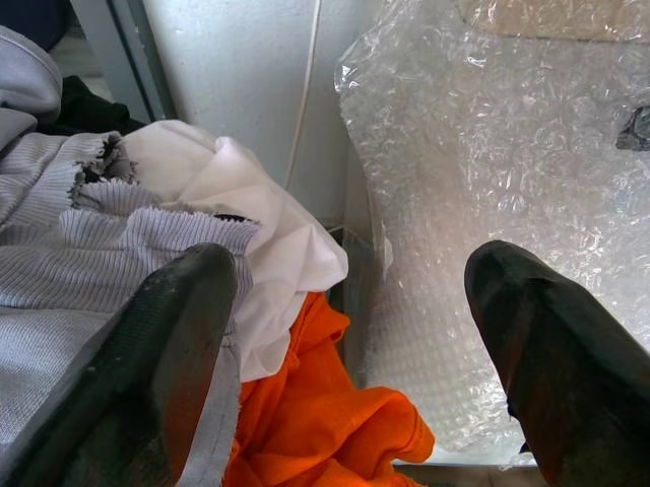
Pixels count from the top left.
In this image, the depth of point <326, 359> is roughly 23cm.
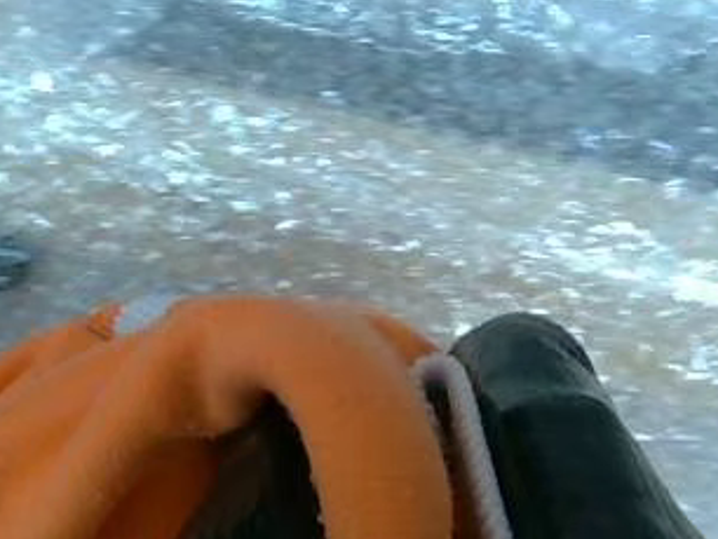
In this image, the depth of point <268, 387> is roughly 7cm.
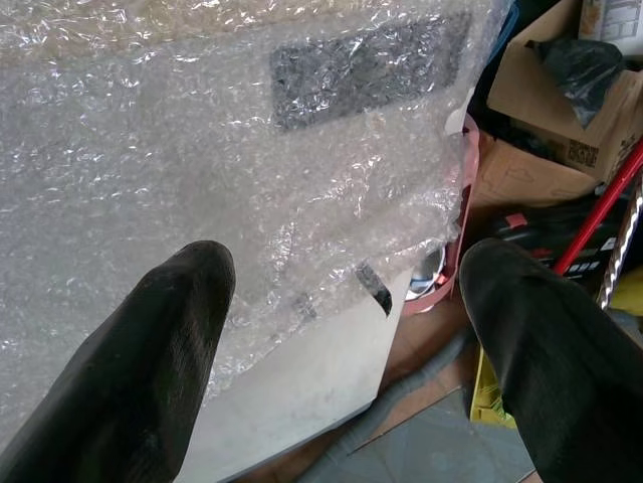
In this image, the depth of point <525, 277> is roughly 8cm.
